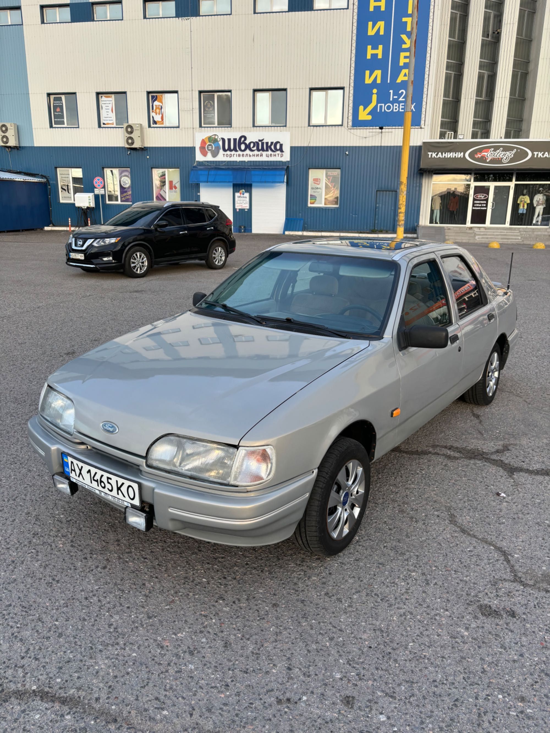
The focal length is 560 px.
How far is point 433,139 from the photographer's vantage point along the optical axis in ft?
87.3

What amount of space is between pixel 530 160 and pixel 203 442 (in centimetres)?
2728

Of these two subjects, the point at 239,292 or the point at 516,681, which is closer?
the point at 516,681

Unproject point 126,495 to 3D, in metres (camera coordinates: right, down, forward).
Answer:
(-0.70, 0.60, 2.61)

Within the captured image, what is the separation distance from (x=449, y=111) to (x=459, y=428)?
30.5 m

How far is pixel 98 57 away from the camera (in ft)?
87.1

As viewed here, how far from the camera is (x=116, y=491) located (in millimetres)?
2643

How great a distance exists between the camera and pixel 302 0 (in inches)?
969

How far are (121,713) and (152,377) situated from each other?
1.49 metres

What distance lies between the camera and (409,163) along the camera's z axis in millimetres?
25969

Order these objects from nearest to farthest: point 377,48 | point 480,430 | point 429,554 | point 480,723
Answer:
1. point 480,723
2. point 429,554
3. point 480,430
4. point 377,48

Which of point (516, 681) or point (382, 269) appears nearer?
point (516, 681)

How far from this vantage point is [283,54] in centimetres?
2517

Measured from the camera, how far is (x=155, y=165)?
90.2ft

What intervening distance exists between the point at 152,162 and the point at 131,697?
1115 inches

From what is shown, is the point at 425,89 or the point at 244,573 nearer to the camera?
the point at 244,573

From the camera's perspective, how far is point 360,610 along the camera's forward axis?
8.55ft

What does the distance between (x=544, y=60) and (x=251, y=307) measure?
106 ft

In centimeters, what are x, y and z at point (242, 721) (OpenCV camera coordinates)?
(-12, 130, 203)

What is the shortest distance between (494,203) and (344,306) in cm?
2664

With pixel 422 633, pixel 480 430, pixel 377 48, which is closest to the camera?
pixel 422 633

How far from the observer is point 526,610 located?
2604mm

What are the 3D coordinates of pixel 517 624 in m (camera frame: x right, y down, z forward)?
(1.10, 1.17, 2.52)
